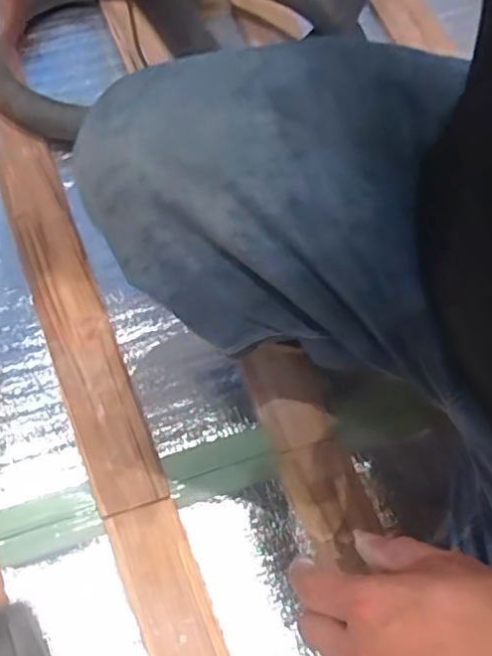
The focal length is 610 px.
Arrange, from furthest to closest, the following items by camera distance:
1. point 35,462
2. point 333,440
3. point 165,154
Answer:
point 333,440 > point 35,462 > point 165,154

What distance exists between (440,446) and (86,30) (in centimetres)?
80.9

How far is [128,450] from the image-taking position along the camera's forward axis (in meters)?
0.68

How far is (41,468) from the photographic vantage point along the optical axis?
2.151 ft

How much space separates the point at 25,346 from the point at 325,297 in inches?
17.48

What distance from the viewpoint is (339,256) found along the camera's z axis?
0.43 meters

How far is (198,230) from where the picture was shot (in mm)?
426

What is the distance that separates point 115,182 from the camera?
40.7 cm

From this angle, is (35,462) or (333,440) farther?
(333,440)

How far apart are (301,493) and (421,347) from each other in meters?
0.32

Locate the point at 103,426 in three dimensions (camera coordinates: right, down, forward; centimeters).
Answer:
(-16.7, 11.7, 69.0)

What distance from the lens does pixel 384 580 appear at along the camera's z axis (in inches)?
11.13

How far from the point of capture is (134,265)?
1.469ft

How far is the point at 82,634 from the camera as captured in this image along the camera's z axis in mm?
576

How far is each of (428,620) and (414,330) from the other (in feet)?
0.68

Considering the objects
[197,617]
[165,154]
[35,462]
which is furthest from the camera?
[35,462]

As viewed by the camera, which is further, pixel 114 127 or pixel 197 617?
pixel 197 617

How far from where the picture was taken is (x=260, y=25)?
1.08m

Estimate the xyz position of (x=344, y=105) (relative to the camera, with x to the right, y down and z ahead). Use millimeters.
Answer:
(61, -140, 442)

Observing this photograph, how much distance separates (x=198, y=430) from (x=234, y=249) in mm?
339

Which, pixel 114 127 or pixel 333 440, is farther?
pixel 333 440

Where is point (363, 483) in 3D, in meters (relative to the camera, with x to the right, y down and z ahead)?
(0.136, 0.184, 0.709)

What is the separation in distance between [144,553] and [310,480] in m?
0.21
